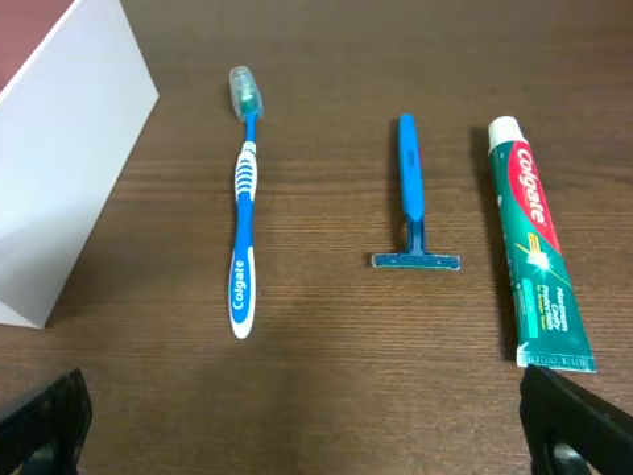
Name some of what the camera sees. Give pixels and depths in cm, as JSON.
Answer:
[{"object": "blue razor", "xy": [410, 198], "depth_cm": 23.2}, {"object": "blue toothbrush", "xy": [244, 198], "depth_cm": 24.4}, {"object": "toothpaste tube", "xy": [538, 244], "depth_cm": 21.2}]

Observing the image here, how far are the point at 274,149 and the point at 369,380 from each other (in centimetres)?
15.9

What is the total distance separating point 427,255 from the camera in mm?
220

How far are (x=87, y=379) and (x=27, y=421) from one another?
147 mm

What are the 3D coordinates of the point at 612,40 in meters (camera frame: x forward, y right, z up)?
(0.330, 0.222, 0.148)

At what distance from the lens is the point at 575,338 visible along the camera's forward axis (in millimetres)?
193

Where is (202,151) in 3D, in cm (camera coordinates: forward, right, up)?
(28.5, -7.7, 5.8)

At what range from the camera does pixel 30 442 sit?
73 millimetres

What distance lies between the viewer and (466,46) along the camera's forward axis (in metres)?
0.335

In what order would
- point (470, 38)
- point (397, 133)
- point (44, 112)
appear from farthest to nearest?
1. point (470, 38)
2. point (397, 133)
3. point (44, 112)

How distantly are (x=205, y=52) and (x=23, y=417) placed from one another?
0.340 metres

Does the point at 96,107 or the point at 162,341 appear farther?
the point at 96,107

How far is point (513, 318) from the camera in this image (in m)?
0.209

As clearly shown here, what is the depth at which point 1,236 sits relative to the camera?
184 millimetres

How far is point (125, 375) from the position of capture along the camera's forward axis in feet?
0.660

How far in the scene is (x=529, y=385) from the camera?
0.310 feet

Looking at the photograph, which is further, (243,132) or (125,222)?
(243,132)

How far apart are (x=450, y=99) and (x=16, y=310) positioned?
0.952ft
